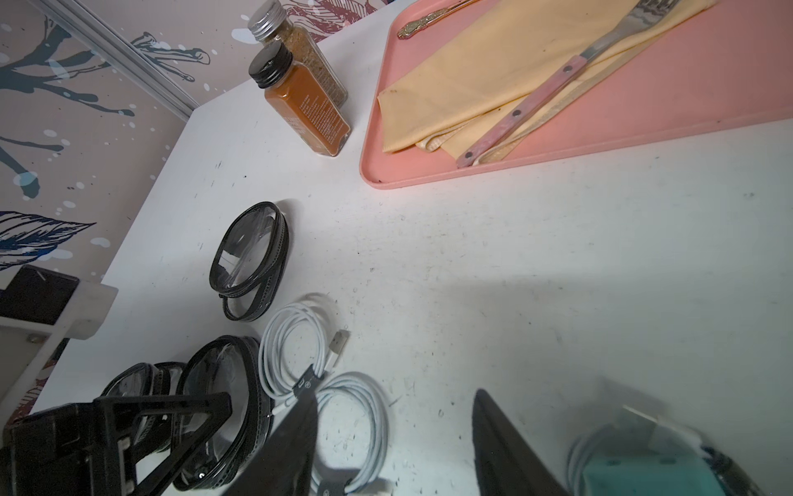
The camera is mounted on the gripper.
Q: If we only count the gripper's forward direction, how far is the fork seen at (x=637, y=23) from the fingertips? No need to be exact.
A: 189 millimetres.
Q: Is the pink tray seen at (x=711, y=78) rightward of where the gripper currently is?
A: Yes.
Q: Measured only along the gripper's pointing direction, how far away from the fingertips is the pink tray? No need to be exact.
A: 140 millimetres.
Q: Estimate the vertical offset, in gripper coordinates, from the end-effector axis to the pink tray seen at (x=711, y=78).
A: Up by 98 millimetres.
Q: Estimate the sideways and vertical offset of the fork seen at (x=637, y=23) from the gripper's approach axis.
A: Right by 177 millimetres and up by 133 millimetres.
